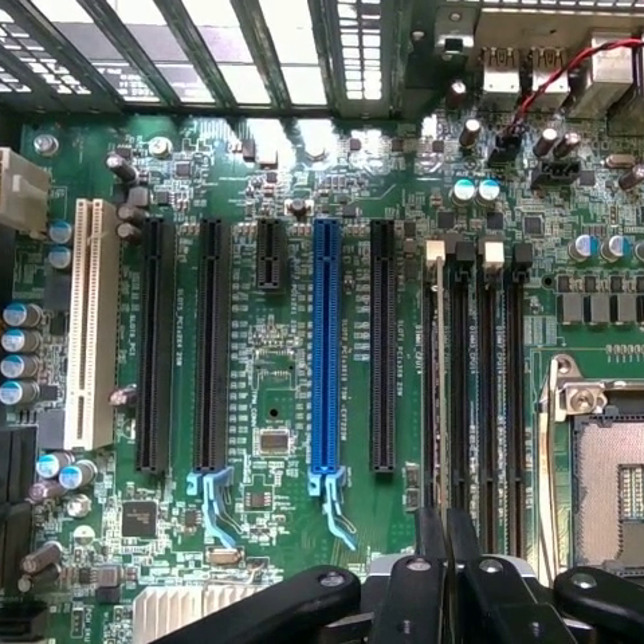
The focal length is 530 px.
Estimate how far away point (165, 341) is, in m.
0.19
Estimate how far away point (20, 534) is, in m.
0.18
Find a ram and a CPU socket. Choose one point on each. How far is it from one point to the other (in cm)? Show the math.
Ram: at (438, 376), depth ≈ 19.5 cm
CPU socket: at (643, 483), depth ≈ 19.6 cm
Difference across the image ≈ 8.7 cm
Depth difference = 19.6 − 19.5 = 0.1 cm
Distance = √(difference across the image² + depth difference²) = √(8.7² + 0.1²) = 8.7 cm
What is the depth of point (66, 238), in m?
0.19
